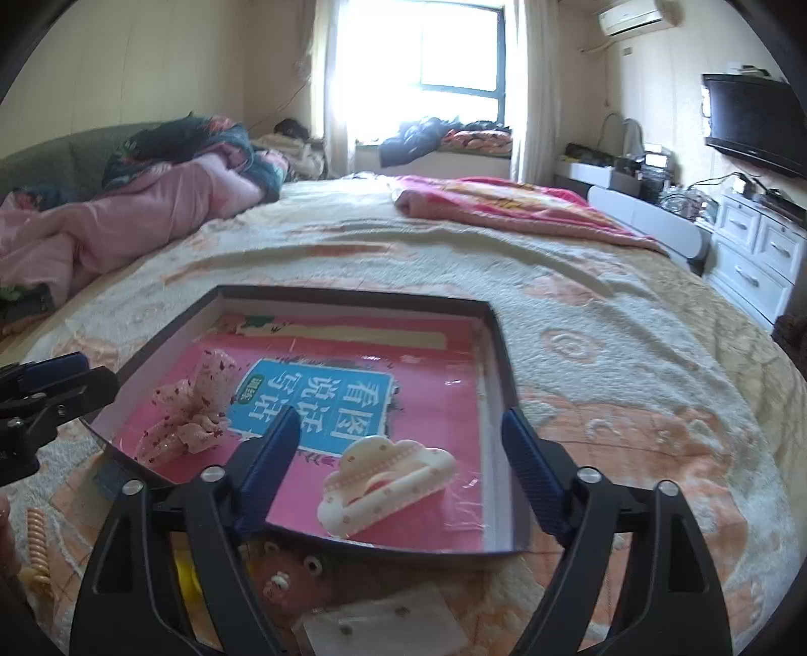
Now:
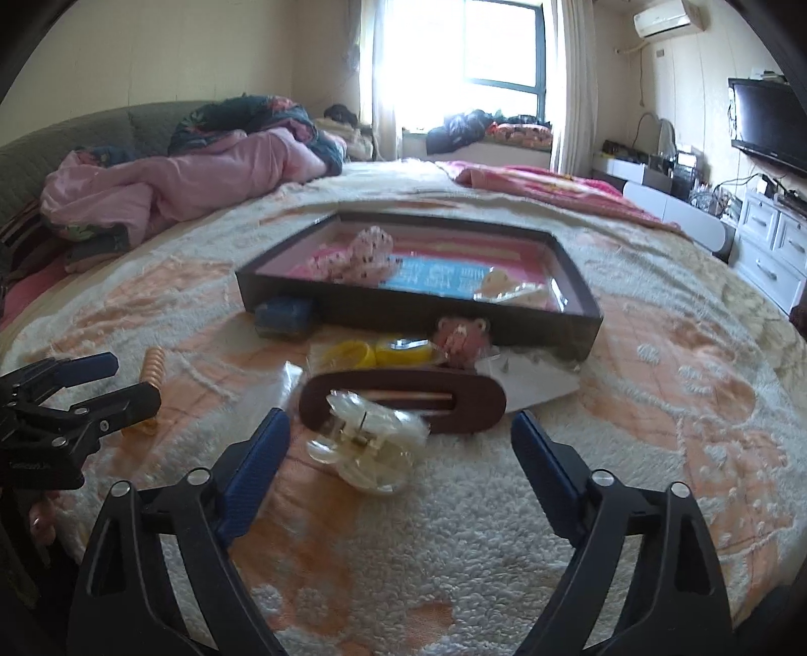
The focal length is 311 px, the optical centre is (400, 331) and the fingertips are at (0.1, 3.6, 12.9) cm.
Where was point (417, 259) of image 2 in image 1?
[294, 365]
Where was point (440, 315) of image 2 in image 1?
[267, 539]
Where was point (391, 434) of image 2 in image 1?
out of view
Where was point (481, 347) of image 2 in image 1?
[311, 605]
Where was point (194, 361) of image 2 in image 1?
[62, 529]
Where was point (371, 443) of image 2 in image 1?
out of view
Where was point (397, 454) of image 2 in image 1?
out of view
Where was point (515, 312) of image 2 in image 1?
[376, 552]
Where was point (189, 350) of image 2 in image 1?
[59, 509]
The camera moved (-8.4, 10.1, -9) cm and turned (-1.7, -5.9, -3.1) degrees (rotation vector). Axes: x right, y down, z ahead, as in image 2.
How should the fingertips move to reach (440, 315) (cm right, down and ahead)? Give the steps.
Same point in image 1: (267, 539)
Lens distortion: too large to triangulate
Depth by eye ~ 21.2 cm
Right of the camera = (x - centre x) * depth / focal length = (440 - 400) * 21.2 / 311 = 2.7 cm
Down from the camera = (y - centre y) * depth / focal length = (315 - 331) * 21.2 / 311 = -1.1 cm
Offset = (right, down, depth) - fingertips = (2.7, -1.1, 21.2) - (0.1, 3.6, 12.9) = (2.6, -4.7, 8.3) cm
Would closing now pinch that exact spot? no
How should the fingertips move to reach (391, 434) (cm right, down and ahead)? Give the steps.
Same point in image 1: out of view, so can't triangulate
Depth by eye ~ 11.5 cm
Right of the camera ~ -0.3 cm
Down from the camera ~ 4.0 cm
Offset = (right, down, depth) - fingertips = (-0.3, 4.0, 11.5) - (0.1, 3.6, 12.9) = (-0.4, 0.4, -1.4) cm
Would closing now pinch that exact spot? yes
